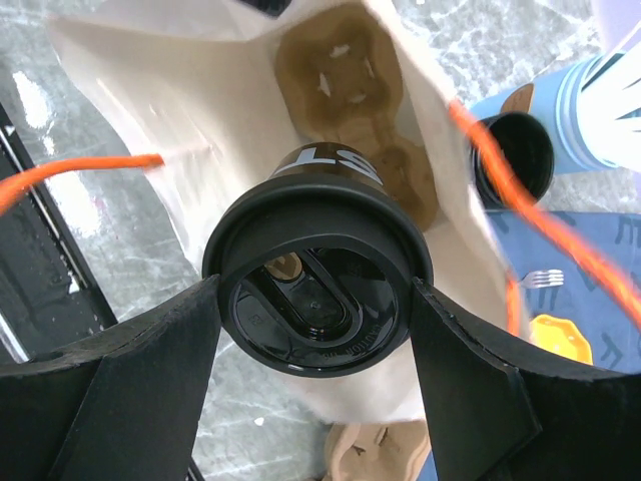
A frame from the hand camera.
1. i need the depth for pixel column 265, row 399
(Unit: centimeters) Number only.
41.6
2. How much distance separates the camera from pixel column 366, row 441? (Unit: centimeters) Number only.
43.1
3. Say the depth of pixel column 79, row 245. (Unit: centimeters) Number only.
35.1
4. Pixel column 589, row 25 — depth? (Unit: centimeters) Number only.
54.3
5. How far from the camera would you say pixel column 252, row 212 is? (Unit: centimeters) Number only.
13.6
